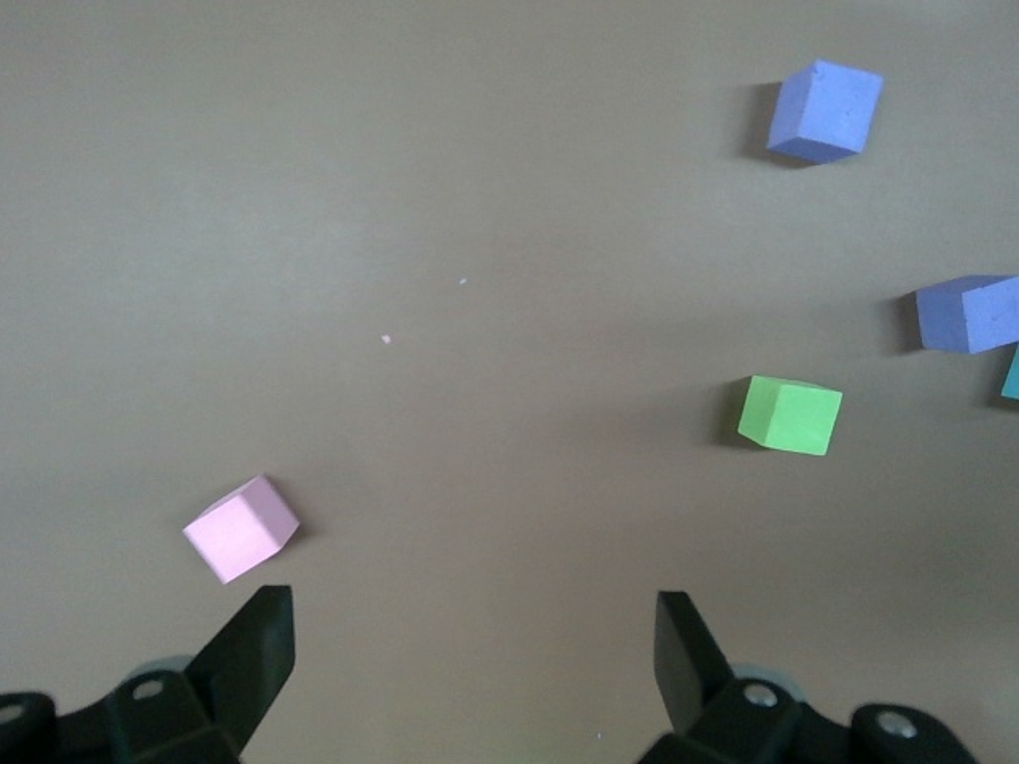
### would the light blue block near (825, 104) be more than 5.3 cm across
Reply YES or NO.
YES

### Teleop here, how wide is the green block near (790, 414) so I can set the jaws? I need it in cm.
Around 8.1 cm

